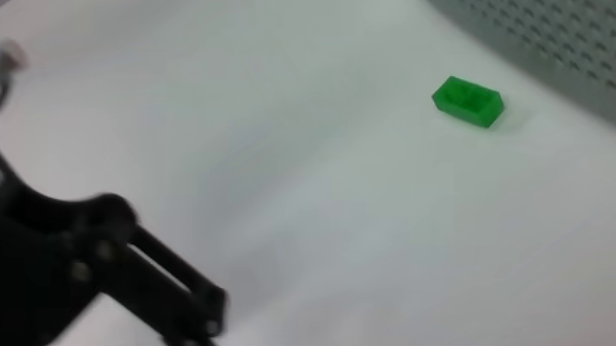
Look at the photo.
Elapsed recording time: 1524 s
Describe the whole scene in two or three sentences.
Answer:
A small green block with a recessed top sits on a plain white surface. Blurry black gripper parts fill the lower left corner, and a grey surface with a pattern of dots or holes shows in the upper right corner.
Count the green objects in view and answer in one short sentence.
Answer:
There is one green object.
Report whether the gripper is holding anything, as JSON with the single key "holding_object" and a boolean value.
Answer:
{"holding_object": false}
How long is the small green block at (467, 100) physically? [inches]
Answer:
1.3
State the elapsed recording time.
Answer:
1524 seconds
Give me the width of the small green block at (467, 100), please. [inches]
Answer:
0.7
